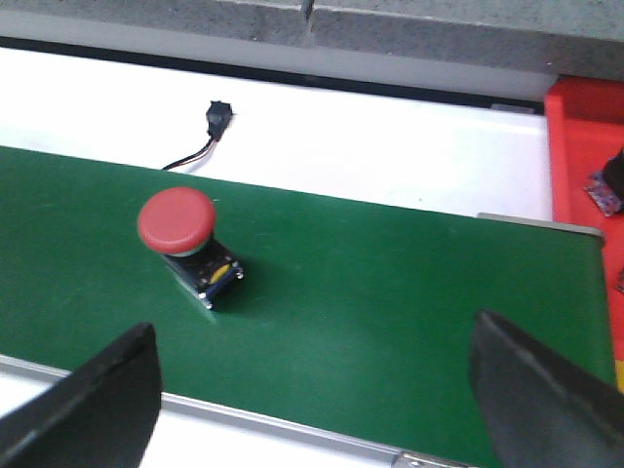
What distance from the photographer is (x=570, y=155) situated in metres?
0.42

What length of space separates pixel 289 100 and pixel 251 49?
0.06 m

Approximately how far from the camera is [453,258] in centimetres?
30.1

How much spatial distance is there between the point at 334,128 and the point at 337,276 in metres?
0.20

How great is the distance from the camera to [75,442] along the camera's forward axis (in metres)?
0.07

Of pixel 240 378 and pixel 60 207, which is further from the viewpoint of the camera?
pixel 60 207

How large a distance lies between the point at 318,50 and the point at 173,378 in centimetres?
31.9

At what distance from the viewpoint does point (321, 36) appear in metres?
0.42

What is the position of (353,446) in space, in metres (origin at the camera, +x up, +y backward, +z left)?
(-0.117, -0.254, -0.023)

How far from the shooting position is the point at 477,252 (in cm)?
30.2

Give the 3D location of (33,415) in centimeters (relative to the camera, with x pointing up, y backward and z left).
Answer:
(-3.0, -7.4, 4.2)

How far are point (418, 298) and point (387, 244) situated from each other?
4.1 cm

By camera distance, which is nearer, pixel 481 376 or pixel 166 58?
pixel 481 376

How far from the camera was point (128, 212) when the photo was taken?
330 millimetres

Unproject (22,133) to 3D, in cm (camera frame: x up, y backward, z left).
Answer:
(8.7, -46.8, 27.6)

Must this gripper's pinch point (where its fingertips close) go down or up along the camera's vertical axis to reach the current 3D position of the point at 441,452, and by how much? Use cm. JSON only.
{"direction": "down", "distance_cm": 8.4}

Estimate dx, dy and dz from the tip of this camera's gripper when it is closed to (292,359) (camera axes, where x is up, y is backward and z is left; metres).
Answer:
(-0.046, -0.157, 0.012)

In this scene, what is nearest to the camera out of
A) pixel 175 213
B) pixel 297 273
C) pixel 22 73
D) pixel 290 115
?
pixel 175 213

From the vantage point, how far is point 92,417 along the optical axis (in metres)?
0.08

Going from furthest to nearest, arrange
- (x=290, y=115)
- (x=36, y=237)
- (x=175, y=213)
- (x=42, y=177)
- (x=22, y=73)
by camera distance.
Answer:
(x=22, y=73)
(x=290, y=115)
(x=42, y=177)
(x=36, y=237)
(x=175, y=213)

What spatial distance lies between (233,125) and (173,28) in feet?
0.34

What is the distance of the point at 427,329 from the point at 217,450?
158 millimetres

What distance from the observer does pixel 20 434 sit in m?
0.07

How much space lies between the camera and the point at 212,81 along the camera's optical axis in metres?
0.49

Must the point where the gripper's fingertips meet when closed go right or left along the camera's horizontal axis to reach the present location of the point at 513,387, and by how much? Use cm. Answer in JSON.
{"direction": "right", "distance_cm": 3.6}

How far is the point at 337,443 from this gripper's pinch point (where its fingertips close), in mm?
164

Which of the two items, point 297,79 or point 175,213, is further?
point 297,79
